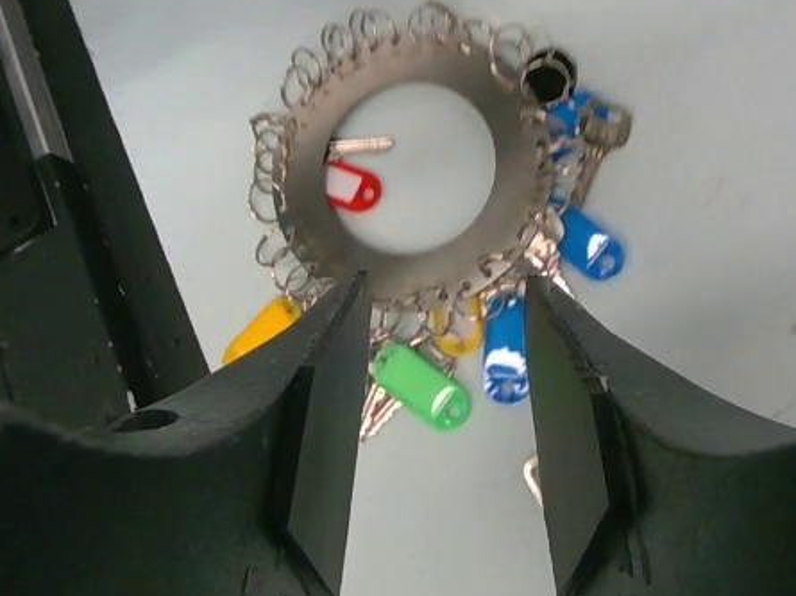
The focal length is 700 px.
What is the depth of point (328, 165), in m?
0.35
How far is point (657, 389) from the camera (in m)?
0.09
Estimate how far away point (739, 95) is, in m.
0.33
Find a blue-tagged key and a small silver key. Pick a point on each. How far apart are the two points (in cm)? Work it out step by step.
Blue-tagged key: pixel (505, 332), depth ≈ 30.8 cm
Small silver key: pixel (609, 124), depth ≈ 33.0 cm
Gap across the image ≈ 10.7 cm
Depth gap = 33.0 - 30.8 = 2.2 cm
Total distance = √(gap across the image² + depth gap²) = √(10.7² + 2.2²) = 10.9 cm
